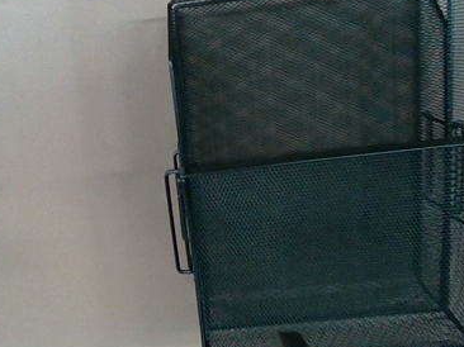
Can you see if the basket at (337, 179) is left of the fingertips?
no

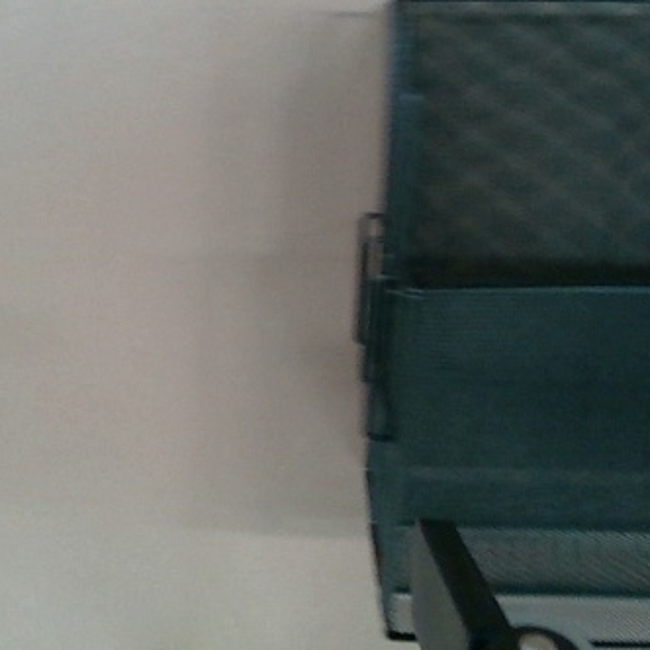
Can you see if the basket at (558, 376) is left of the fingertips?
no

